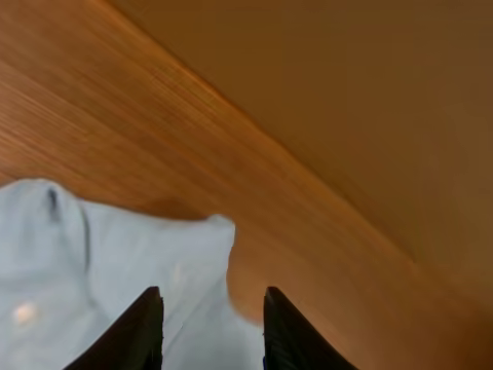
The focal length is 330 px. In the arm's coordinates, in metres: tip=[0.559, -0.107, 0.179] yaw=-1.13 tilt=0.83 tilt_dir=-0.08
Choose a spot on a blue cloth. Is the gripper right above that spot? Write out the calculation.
Blue cloth: at (36, 261)
Going straight down, the gripper lands at: (95, 279)
Gap right in the image ≈ -0.043 m
Gap up in the image ≈ 0.012 m
Image right, in the arm's axes = (cos(yaw), sin(yaw)) = (cos(-1.13), sin(-1.13)) = (0.427, -0.904)
Image up, in the arm's axes = (-sin(yaw), cos(yaw)) = (0.904, 0.427)
Move = gap right * image right + gap up * image up = -0.043 * (0.427, -0.904) + 0.012 * (0.904, 0.427) = (-0.008, 0.044) m
Goal = tip + move = (0.559, -0.107) + (-0.008, 0.044) = (0.551, -0.063) m
Length of the move = sqrt((-0.008)^2 + 0.044^2) = 0.045 m
Lined up (within 0.02 m)? 0.045 >= 0.02, so no
